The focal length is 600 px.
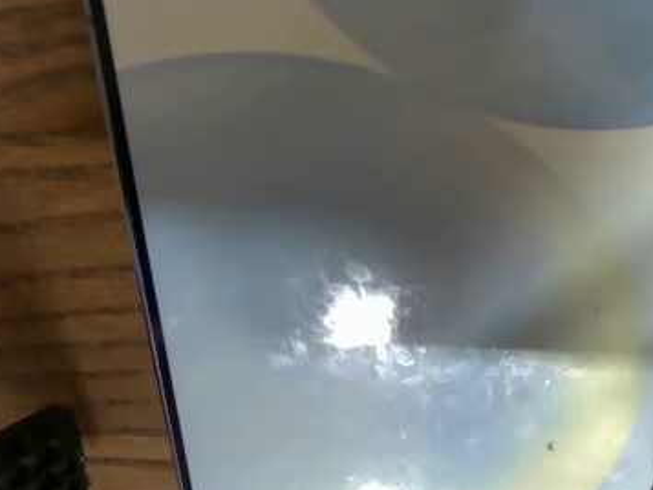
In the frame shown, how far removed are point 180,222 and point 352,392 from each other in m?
0.034

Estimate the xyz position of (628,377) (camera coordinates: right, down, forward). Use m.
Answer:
(0.041, 0.018, 0.078)

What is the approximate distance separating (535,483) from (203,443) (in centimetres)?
5.1

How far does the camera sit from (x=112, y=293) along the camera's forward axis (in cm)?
8.9

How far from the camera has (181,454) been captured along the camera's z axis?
0.095m

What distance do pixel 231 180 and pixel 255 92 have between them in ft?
0.036

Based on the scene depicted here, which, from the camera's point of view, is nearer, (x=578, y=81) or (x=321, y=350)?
(x=578, y=81)

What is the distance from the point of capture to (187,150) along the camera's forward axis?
0.069 m

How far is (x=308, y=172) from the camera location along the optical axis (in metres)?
0.069

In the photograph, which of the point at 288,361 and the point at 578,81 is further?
the point at 288,361

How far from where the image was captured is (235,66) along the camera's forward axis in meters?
0.064

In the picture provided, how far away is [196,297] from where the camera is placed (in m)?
0.079

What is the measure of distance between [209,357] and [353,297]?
0.023 metres

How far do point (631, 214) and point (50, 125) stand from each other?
0.072 m

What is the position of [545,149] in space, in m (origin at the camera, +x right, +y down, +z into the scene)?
(0.024, -0.011, 0.064)

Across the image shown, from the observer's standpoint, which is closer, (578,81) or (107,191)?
(578,81)

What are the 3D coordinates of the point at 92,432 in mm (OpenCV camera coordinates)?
(-39, 32, 104)

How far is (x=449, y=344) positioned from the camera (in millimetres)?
79

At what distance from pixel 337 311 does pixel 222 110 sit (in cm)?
2.9

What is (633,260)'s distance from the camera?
69 millimetres

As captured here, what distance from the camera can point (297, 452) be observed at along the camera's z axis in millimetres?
92
